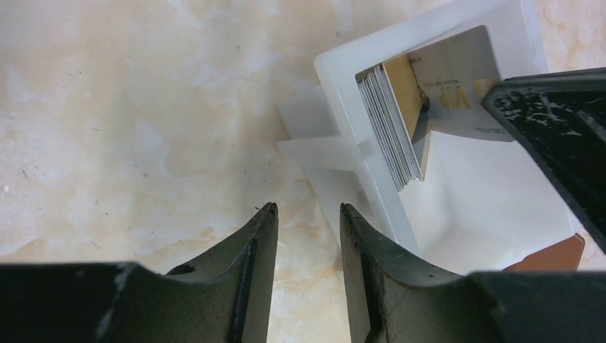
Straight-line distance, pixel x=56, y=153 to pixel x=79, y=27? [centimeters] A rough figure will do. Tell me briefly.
The estimated distance from pixel x=79, y=27 to pixel x=56, y=153 is 6 cm.

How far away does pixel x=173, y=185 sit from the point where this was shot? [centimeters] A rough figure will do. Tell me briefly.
The depth of pixel x=173, y=185 is 15 cm.

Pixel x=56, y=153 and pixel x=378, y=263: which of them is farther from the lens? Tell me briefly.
Between pixel x=56, y=153 and pixel x=378, y=263, the object deeper in the scene is pixel x=56, y=153.

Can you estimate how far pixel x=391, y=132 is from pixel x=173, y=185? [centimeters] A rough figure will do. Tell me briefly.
As the crow flies, pixel x=173, y=185 to pixel x=391, y=132 is 11 cm.

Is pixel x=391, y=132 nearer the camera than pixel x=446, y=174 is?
yes

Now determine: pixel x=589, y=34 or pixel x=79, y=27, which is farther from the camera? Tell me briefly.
From the camera's viewpoint, the farther of pixel x=589, y=34 and pixel x=79, y=27 is pixel x=589, y=34.

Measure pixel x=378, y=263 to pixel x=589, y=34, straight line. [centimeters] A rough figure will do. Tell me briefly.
Taking depth into account, pixel x=378, y=263 and pixel x=589, y=34 are 40 cm apart.

